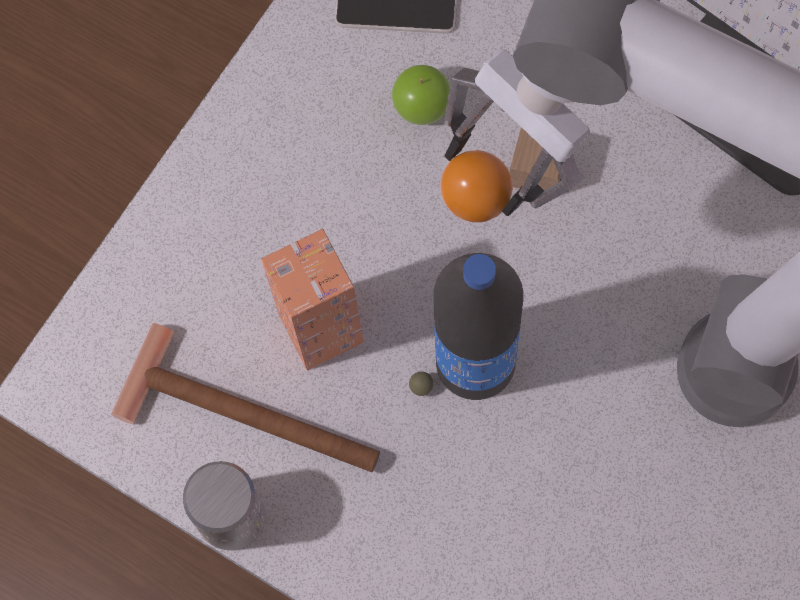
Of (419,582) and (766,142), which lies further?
(419,582)

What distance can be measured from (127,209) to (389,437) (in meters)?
0.401

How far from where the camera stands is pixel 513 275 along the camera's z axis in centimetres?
169.9

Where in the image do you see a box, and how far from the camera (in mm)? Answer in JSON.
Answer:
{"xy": [314, 298], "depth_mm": 1750}

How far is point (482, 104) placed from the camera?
1.578 meters

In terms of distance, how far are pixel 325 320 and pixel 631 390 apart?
35.5 cm

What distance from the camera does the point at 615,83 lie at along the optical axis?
1406mm

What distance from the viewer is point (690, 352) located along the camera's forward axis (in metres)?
1.887

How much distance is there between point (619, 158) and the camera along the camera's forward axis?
1997 mm

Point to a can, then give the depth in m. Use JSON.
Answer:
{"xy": [224, 505], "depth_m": 1.774}

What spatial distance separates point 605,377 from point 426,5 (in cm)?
49.1

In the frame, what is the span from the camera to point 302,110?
202.7 cm

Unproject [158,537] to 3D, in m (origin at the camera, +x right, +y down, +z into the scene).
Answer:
(-0.382, 0.376, 2.776)

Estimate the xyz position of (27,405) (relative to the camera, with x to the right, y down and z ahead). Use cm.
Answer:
(-40.9, 11.6, 192.7)

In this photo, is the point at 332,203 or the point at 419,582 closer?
the point at 419,582

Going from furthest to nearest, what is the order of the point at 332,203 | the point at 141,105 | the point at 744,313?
the point at 141,105 > the point at 332,203 > the point at 744,313

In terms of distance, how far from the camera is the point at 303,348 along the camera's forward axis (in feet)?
6.077

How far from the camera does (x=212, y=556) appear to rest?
9.068ft

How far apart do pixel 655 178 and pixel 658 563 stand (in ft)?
1.436
